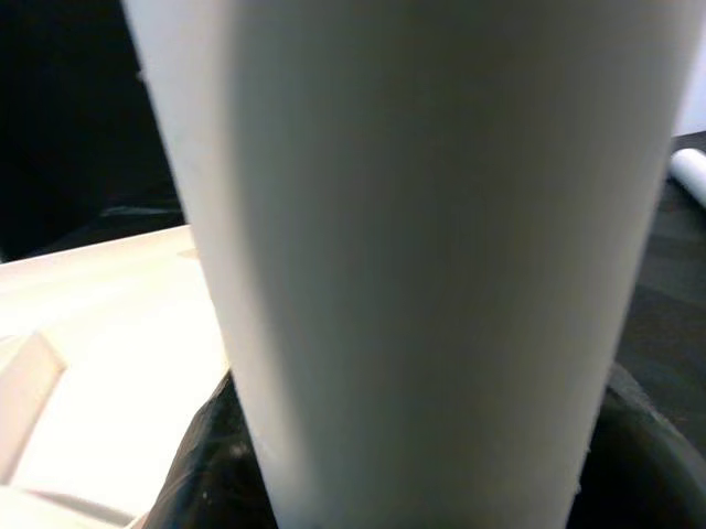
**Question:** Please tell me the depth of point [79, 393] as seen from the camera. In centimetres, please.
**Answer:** roughly 24 cm

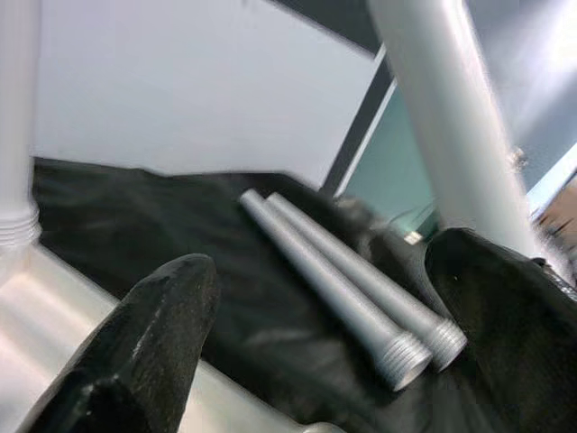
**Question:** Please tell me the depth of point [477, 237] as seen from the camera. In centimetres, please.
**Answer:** roughly 9 cm

